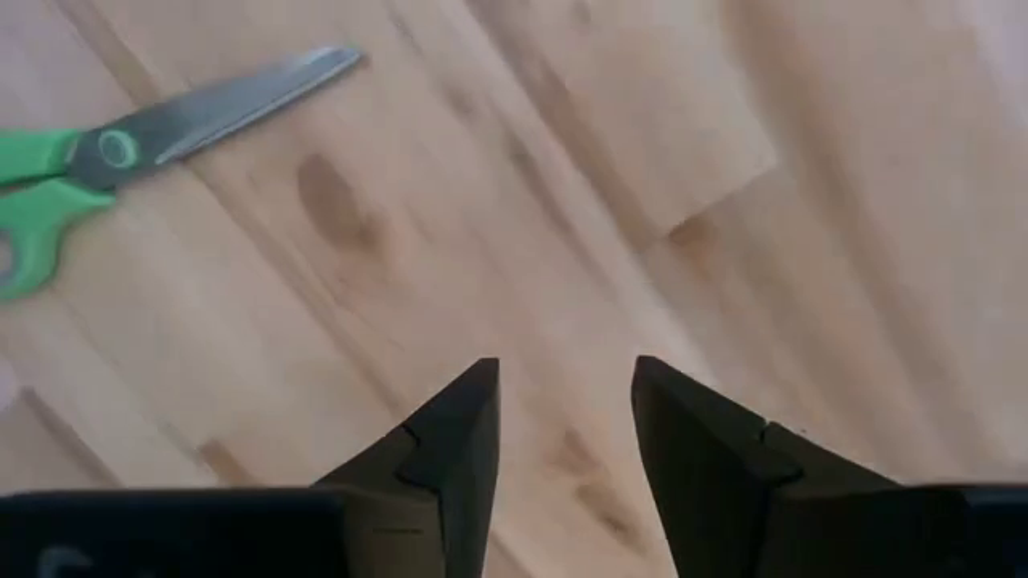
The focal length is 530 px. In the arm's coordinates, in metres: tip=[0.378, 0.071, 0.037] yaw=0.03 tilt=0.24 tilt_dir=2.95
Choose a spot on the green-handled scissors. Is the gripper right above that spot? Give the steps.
Green-handled scissors: at (84, 161)
Spot straight below the gripper: (597, 312)
Gap right in the image ≈ -0.154 m
Gap up in the image ≈ 0.041 m
Image right, in the arm's axes = (cos(yaw), sin(yaw)) = (cos(0.03), sin(0.03)) = (1.000, 0.030)
Image up, in the arm's axes = (-sin(yaw), cos(yaw)) = (-0.030, 1.000)
Move = gap right * image right + gap up * image up = -0.154 * (1.000, 0.030) + 0.041 * (-0.030, 1.000) = (-0.155, 0.036) m
New position = tip + move = (0.378, 0.071) + (-0.155, 0.036) = (0.223, 0.107) m
Length of the move = sqrt((-0.155)^2 + 0.036^2) = 0.159 m
Lined up (within 0.02 m)? 0.159 >= 0.02, so no
